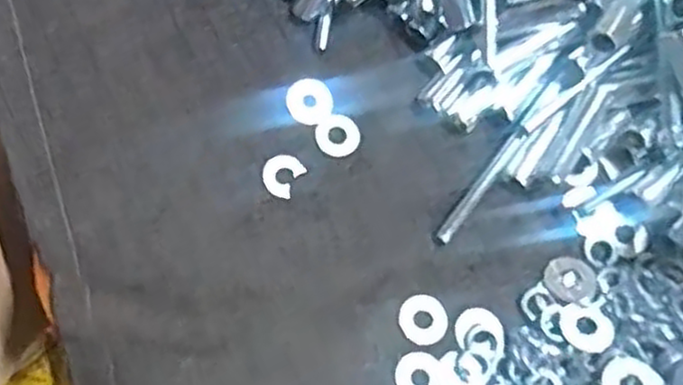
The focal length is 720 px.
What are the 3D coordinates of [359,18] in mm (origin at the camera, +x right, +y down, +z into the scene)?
(7, -79, 328)

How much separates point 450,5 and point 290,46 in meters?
0.071

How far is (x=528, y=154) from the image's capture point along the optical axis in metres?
0.324

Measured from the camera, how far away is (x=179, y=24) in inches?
12.32

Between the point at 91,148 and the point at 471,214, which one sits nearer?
the point at 91,148

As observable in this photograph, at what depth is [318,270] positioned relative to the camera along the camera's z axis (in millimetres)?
309

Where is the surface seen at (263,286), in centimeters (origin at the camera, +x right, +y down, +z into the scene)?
(-3.3, 3.8, 30.2)

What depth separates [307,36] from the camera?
32.6cm

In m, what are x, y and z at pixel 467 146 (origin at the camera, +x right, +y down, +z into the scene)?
(0.051, -0.021, 0.325)

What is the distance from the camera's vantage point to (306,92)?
1.050ft

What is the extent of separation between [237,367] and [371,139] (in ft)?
0.361

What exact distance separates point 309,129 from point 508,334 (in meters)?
0.114

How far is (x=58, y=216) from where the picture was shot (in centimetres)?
28.7

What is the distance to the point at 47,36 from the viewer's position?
299 millimetres

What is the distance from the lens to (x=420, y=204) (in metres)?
0.322

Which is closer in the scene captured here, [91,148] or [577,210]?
[91,148]

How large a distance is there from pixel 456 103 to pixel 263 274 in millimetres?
110

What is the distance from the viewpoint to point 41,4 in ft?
0.985

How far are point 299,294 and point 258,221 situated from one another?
34 millimetres

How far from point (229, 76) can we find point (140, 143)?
0.163 feet
